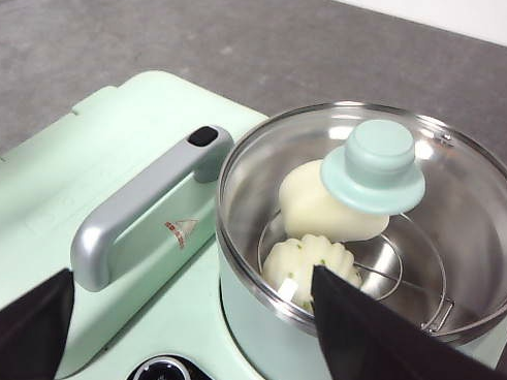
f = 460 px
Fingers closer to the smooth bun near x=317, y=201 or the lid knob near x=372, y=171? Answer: lid knob
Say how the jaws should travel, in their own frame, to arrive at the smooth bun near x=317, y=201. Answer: 74 mm right / 45 mm down / 147 mm forward
